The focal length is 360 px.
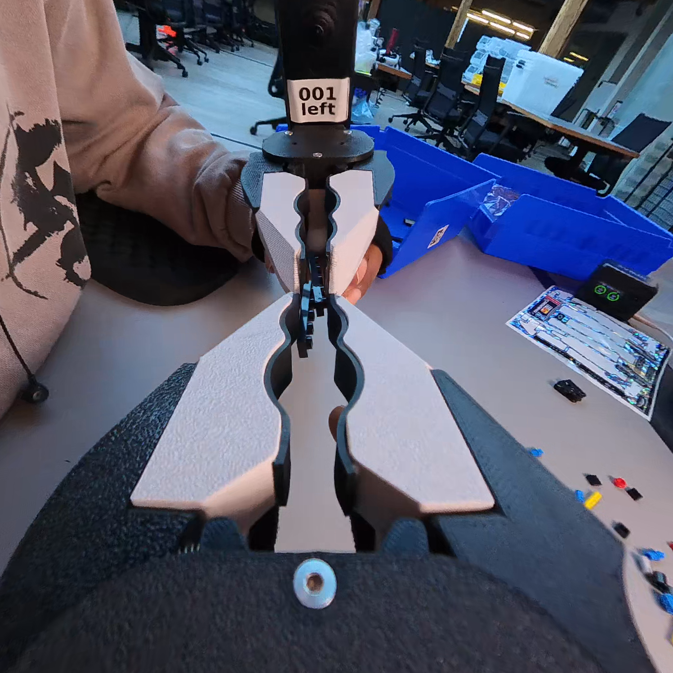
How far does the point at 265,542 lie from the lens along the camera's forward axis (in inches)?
7.52

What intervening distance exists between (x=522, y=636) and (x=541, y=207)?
0.591 meters

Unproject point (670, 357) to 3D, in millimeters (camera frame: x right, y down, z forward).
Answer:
(435, 26, 503)

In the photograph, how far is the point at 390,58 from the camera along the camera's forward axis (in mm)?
2414

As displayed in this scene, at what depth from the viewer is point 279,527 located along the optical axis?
19.9 cm

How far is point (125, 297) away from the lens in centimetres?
28.9

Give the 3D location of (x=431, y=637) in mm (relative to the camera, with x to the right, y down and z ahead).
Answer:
(11, 37, 46)

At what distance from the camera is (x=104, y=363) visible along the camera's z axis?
9.39 inches

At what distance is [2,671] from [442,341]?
14.44 inches

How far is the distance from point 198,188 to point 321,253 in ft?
0.463

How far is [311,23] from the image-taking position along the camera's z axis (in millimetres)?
190

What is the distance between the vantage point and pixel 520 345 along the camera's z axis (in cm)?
41.6

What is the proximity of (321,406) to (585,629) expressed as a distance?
0.730 feet

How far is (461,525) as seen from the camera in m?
0.062

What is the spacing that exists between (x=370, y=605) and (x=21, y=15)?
0.316m

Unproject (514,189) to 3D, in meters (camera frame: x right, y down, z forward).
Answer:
(0.339, -0.285, 0.715)

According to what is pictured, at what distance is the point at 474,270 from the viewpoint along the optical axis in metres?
0.532

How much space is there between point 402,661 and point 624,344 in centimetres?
56.4
